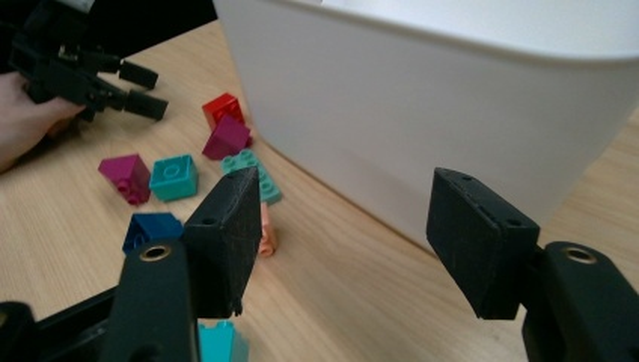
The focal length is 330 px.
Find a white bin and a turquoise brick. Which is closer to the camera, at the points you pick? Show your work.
White bin: pixel (483, 88), depth ≈ 11.7 cm
Turquoise brick: pixel (174, 177), depth ≈ 26.8 cm
Depths: 11.7 < 26.8
Closer to the camera: white bin
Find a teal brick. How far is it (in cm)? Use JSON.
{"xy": [222, 343], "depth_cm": 16.7}
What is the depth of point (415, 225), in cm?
20.3
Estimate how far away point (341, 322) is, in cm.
19.5
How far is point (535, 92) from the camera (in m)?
0.107
